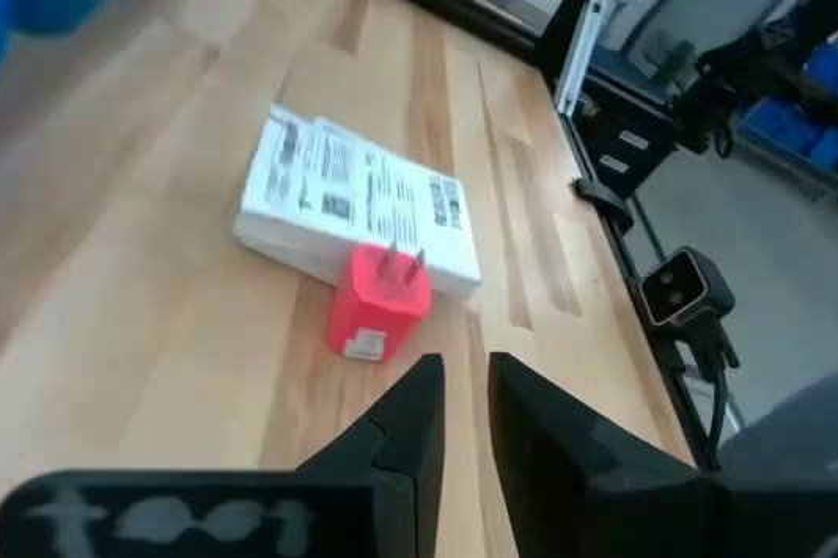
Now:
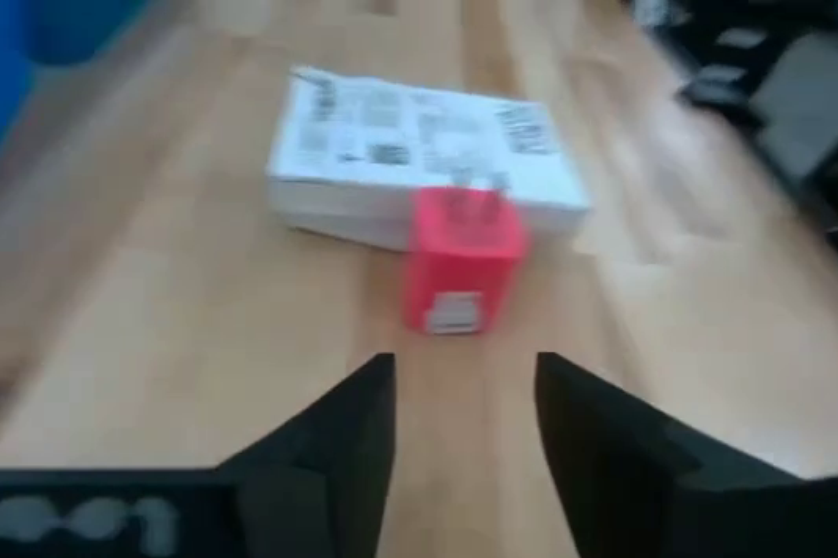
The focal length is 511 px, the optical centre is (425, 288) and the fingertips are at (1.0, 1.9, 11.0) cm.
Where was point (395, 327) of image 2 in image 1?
[317, 347]
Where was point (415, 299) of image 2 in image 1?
[341, 329]
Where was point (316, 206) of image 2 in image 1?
[270, 237]
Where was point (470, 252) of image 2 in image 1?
[390, 305]
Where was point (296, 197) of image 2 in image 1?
[255, 226]
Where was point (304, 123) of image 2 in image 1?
[271, 163]
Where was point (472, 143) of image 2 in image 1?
[404, 209]
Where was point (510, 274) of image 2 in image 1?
[414, 324]
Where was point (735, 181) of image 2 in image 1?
[596, 268]
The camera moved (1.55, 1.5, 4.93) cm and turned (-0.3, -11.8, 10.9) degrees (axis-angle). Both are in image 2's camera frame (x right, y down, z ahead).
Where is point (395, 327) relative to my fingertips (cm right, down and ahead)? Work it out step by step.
Same point in image 1: (317, 347)
Lens distortion: small
Without the rotation = (317, 347) rotated by (0.3, 11.8, -10.9) degrees = (436, 352)
Parallax in x = 436 − 395 = 41 px
Pixels from centre = 436 − 425 = 11 px
Depth = (focal length × move right − pixels from centre × move ahead) / parallax = (511 × 1.55 − 11 × 4.93) / 41 = (792.05 − 54.23) / 41 = 737.82 / 41 = 18.0 cm
Right of the camera = (x − centre x) × depth / focal length = (395 − 425) × 18.0 / 511 = -1.1 cm
Down from the camera = (y − centre y) × depth / focal length = (327 − 288) × 18.0 / 511 = 1.4 cm
From the fingertips = (right, down, depth) − fingertips = (-1.1, 1.4, 18.0) − (1.0, 1.9, 11.0) = (-2.1, -0.5, 7.0) cm
If I closed now, would that point be between the fingertips? no
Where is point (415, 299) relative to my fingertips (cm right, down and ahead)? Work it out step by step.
Same point in image 1: (341, 329)
Lens distortion: small
Without the rotation = (341, 329) rotated by (0.3, 11.8, -10.9) degrees = (455, 331)
Parallax in x = 455 − 415 = 40 px
Pixels from centre = 455 − 425 = 30 px
Depth = (focal length × move right − pixels from centre × move ahead) / parallax = (511 × 1.55 − 30 × 4.93) / 40 = (792.05 − 147.9) / 40 = 644.15 / 40 = 16.1 cm
Right of the camera = (x − centre x) × depth / focal length = (415 − 425) × 16.1 / 511 = -0.3 cm
Down from the camera = (y − centre y) × depth / focal length = (299 − 288) × 16.1 / 511 = 0.3 cm
From the fingertips = (right, down, depth) − fingertips = (-0.3, 0.3, 16.1) − (1.0, 1.9, 11.0) = (-1.3, -1.6, 5.1) cm
If I closed now, would that point be between the fingertips? no
